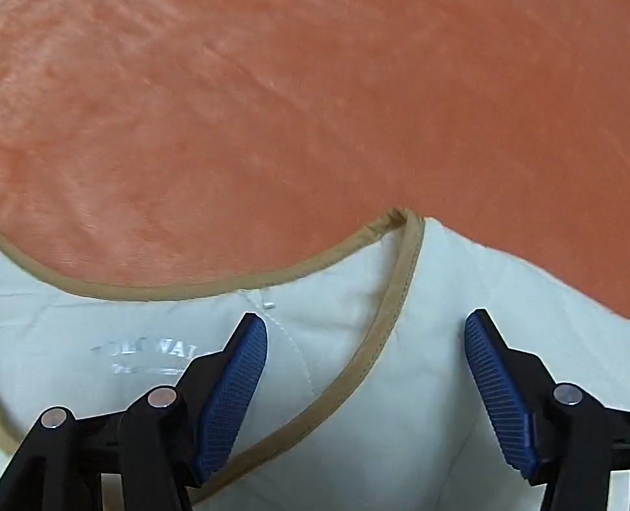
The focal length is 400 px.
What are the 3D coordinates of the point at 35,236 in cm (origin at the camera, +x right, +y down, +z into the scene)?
(-11.9, -0.4, 13.8)

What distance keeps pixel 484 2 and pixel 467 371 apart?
0.940 feet

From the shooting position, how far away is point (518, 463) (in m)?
0.07

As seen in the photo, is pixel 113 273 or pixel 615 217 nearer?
pixel 113 273

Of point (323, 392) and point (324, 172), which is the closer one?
point (323, 392)

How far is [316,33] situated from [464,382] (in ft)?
0.64

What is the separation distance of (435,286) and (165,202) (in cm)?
10.8

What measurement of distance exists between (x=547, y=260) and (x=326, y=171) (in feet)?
0.37

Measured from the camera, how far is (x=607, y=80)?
0.25 metres

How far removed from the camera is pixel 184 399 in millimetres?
80

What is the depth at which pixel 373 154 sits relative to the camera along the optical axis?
0.17 m

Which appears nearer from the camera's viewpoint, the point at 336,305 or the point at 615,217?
the point at 336,305

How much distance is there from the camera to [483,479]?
10.4 cm

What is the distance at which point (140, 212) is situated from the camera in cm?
15.0

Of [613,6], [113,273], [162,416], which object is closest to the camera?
[162,416]

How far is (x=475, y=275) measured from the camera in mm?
127

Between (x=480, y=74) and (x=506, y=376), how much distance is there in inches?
7.74

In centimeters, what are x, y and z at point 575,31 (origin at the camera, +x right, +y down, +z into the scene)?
(24.0, -20.6, 27.0)

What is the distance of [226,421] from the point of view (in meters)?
0.09

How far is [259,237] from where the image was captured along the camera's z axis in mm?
153

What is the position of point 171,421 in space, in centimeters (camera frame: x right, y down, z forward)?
(-3.0, 3.5, 7.4)

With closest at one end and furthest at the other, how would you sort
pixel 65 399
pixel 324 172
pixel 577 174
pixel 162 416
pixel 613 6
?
pixel 162 416
pixel 65 399
pixel 324 172
pixel 577 174
pixel 613 6

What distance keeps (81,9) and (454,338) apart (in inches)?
10.96
